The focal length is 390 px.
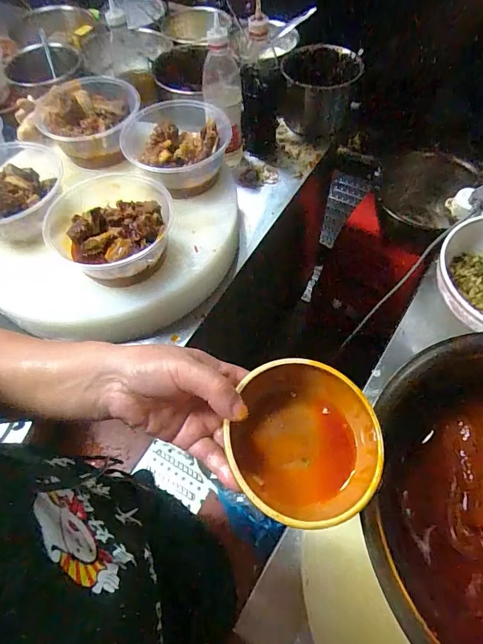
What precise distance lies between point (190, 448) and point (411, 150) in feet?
2.855

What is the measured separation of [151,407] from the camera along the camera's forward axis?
0.958 ft

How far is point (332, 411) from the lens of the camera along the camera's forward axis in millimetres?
323

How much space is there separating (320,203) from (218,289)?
2.081 ft

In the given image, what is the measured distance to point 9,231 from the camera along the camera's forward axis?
0.561 m

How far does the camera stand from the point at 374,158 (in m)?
0.938

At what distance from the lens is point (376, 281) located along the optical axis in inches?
48.38

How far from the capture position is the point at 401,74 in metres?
0.737

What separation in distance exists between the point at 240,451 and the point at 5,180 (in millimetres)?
553

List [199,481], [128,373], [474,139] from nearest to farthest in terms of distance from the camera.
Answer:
[128,373] → [474,139] → [199,481]

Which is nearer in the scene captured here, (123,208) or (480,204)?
(123,208)

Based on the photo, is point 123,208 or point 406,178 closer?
point 123,208

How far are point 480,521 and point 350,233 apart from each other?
0.889 metres

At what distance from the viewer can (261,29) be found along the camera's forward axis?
0.662 meters

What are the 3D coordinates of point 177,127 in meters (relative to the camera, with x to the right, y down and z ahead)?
(-0.109, -0.331, 0.667)

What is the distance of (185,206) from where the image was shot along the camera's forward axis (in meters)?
0.634

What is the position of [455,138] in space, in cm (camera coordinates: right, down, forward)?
(46.5, -40.1, 85.6)

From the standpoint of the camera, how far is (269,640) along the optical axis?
1.350ft

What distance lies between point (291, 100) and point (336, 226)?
44.7 cm

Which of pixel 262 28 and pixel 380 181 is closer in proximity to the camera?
pixel 262 28

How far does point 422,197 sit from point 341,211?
0.688 feet

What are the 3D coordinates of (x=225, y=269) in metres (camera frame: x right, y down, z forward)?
(-0.026, -0.082, 0.621)

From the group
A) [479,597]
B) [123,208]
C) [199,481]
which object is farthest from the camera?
[199,481]
